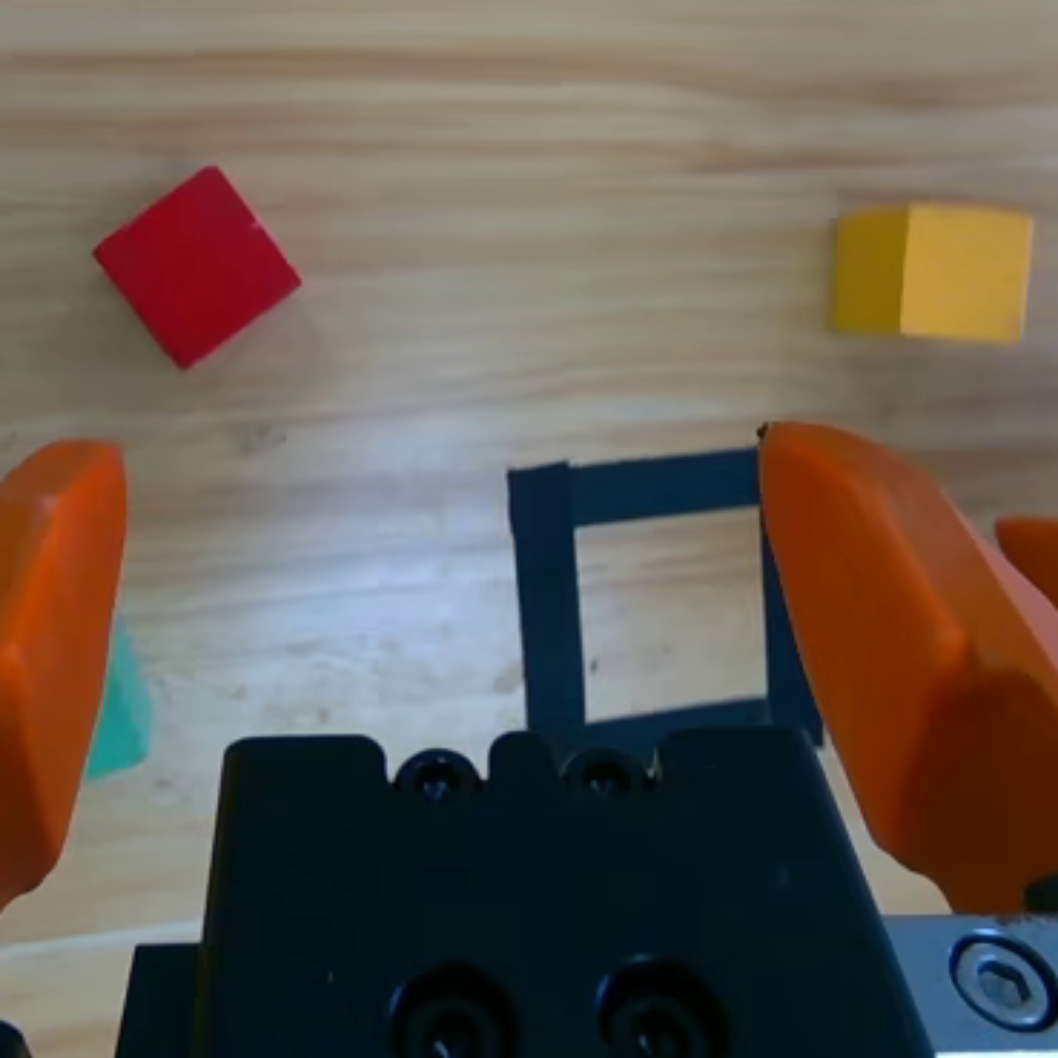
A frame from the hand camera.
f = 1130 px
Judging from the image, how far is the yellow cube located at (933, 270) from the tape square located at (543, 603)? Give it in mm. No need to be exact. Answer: Looks like 152mm.
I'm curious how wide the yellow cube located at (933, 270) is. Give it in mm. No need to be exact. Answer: Roughly 39mm.
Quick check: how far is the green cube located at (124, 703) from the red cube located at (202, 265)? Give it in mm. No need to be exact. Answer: Around 119mm.
